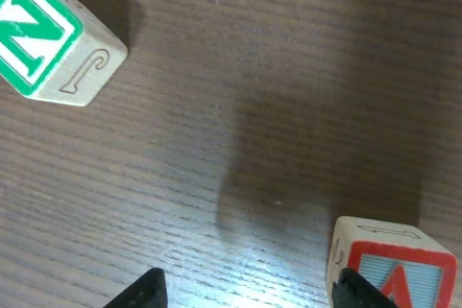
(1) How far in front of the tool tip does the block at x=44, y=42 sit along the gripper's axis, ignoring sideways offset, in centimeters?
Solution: 4 centimeters ahead.
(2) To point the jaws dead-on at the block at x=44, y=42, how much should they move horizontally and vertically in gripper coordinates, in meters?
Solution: Go 0.06 meters left and 0.06 meters up.
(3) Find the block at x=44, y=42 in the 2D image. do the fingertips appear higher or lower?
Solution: The fingertips are lower in the 2D image.
